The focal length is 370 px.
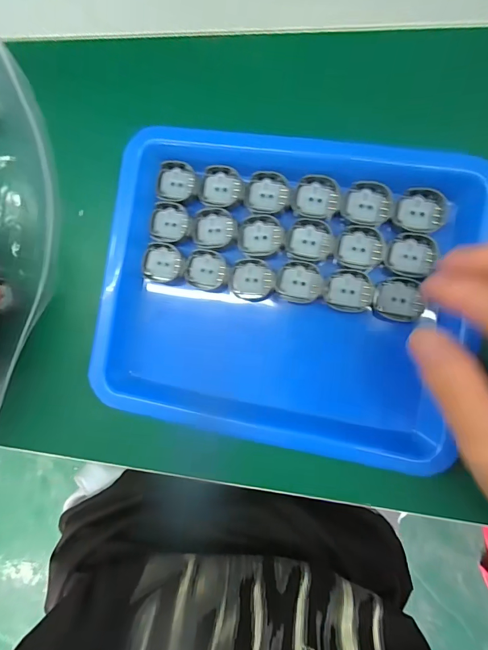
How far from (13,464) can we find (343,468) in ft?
3.93

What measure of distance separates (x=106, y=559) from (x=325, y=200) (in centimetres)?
34.9

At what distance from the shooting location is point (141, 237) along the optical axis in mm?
236

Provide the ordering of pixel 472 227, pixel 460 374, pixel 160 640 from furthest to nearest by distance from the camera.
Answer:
pixel 160 640, pixel 472 227, pixel 460 374

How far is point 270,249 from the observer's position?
0.753ft

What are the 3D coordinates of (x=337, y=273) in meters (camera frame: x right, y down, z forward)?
(0.056, -0.031, 0.222)

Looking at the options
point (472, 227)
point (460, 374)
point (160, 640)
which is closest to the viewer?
point (460, 374)

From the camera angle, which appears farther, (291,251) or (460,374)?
(291,251)

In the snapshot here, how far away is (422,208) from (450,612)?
3.719 feet

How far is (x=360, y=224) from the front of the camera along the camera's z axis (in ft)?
0.72

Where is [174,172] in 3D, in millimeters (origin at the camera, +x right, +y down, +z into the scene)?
(-45, -98, 237)

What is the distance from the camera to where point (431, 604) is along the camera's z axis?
94.9cm

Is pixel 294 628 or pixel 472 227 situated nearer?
pixel 472 227

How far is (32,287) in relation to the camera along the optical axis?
0.850 ft

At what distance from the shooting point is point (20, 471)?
112.6cm

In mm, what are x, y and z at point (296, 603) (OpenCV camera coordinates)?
(36, 192, 254)

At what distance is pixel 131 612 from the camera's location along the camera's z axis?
9.25 inches

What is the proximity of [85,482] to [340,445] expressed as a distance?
0.27m

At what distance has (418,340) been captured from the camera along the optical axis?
165 mm

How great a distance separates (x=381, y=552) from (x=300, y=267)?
301 millimetres

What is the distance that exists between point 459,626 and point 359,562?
0.89 m

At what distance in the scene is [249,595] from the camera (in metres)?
0.25

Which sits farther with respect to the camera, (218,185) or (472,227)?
(218,185)
